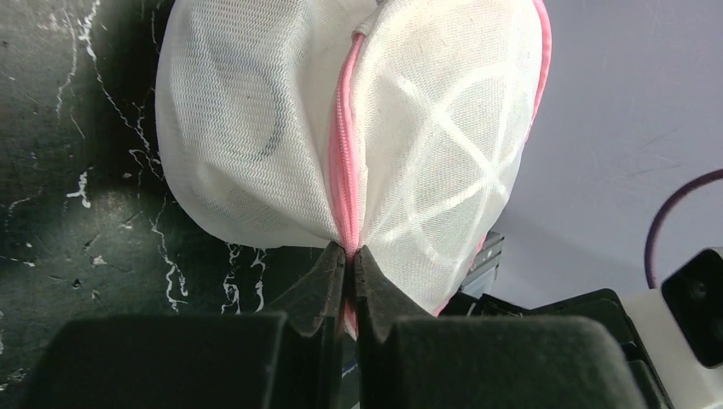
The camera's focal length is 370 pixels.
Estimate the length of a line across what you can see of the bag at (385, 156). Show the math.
Real span ≈ 15.8 cm
Endpoints: (160, 156), (520, 156)
Span in the image = 520 − 160 = 360 px
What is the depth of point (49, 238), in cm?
15.7
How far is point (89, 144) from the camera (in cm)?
16.2
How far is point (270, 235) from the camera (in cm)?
15.5
